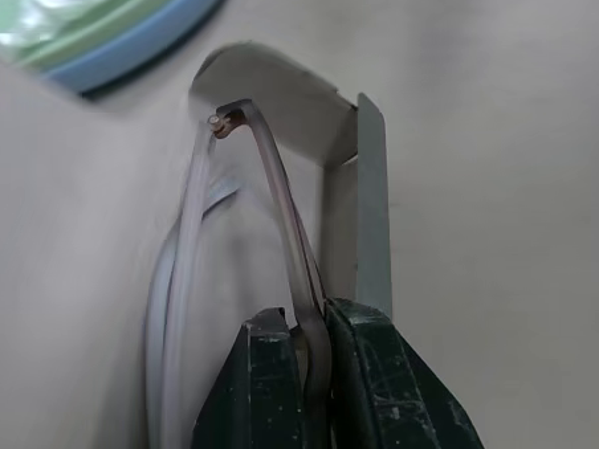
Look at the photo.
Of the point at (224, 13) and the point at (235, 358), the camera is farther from the point at (224, 13).
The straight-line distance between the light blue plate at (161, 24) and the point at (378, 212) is 0.139 meters.
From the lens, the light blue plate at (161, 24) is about 0.216 meters away.
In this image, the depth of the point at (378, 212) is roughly 0.130 meters.
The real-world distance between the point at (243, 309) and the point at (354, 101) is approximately 0.096 meters.
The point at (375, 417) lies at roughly 0.065 meters from the camera.
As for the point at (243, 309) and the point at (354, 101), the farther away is the point at (354, 101).
